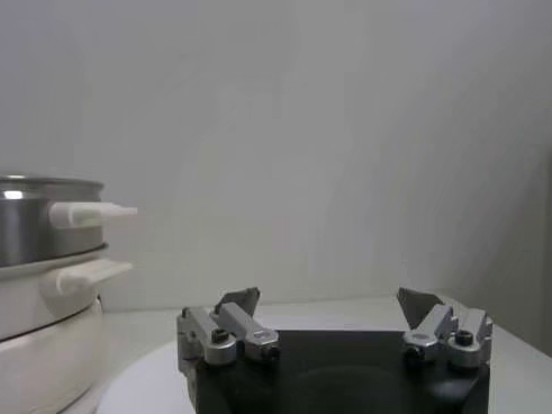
Depth ordering question: the steamer near (9,281) in front of pixel (193,298) relative to the camera? Return JSON. Answer: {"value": true}
What's the distance from my viewpoint to pixel (267,182), in centimetres? Return JSON. Answer: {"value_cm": 69.2}
Depth of pixel (50,56) from the viewer, in centimetres? Return JSON. Answer: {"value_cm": 70.3}
In three-dimensional space, how far apart are the steamer near (9,281) and pixel (516,231), in centimetres? Return JSON. Answer: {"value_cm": 77.7}
how far away is pixel (267,182) from pixel (50,56)
Measure in centimetres. Return JSON. Answer: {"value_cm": 45.1}
how much behind pixel (47,369) is pixel (546,98)
Measure in centimetres. Return JSON. Answer: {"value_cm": 33.1}
What's the depth of pixel (26,149) in this frame, in centimetres? Return JSON. Answer: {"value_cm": 70.8}
What's the z-distance of pixel (516,231) from the camera, in centimetres? Return JSON. Answer: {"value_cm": 67.9}
